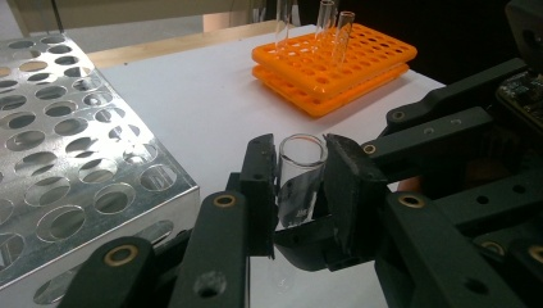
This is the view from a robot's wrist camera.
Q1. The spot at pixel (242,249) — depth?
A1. 55 mm

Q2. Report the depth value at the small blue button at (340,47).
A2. No small blue button in this image

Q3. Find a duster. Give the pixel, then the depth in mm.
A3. Not visible

